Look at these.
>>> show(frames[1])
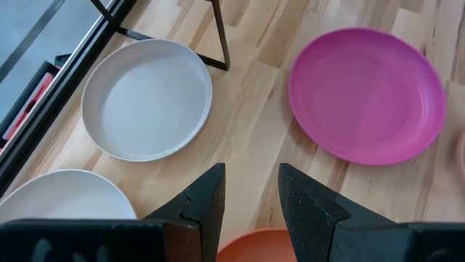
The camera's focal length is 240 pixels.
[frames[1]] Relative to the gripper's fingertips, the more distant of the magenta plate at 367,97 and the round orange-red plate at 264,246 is the magenta plate.
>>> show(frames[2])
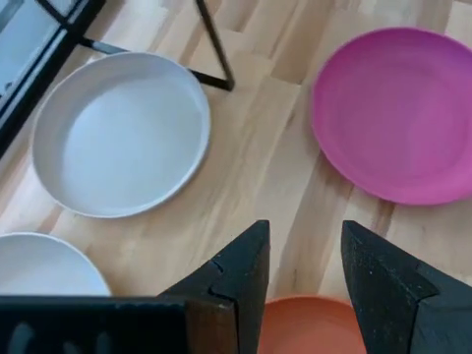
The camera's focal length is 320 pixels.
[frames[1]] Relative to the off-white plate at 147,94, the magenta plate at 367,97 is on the right in the image.
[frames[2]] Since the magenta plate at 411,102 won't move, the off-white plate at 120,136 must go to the right in the image to meet it.
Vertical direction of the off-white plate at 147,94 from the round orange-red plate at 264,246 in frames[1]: up
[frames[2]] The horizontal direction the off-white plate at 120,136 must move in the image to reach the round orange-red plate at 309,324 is right.
